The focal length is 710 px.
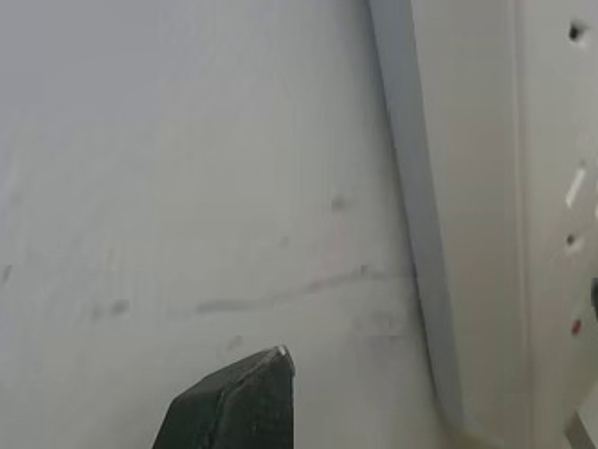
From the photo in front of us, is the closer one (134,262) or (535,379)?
(134,262)

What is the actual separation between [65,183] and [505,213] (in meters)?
0.07

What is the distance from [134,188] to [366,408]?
7.2 cm

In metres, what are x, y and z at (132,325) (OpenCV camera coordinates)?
(-0.024, 0.015, 0.108)

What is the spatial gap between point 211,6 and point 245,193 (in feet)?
0.09

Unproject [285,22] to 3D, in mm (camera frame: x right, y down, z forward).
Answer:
(-2, -30, 112)

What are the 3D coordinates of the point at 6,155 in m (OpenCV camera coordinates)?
(-0.035, -0.008, 0.092)

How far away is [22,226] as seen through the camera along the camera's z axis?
0.309 ft

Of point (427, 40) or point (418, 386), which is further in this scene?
point (418, 386)

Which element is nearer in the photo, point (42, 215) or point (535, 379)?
point (42, 215)

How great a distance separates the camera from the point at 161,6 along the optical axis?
0.10m

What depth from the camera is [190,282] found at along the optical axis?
0.11 m

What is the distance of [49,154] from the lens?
0.10 m

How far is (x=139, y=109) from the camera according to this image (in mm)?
102

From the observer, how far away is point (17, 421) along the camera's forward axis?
0.325 feet

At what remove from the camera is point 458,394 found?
0.15m

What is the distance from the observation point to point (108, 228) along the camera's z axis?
0.10 metres

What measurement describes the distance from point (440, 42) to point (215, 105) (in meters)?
0.04

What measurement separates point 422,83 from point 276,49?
0.02 metres

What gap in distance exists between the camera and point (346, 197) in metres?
0.13

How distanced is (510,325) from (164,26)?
3.30 inches
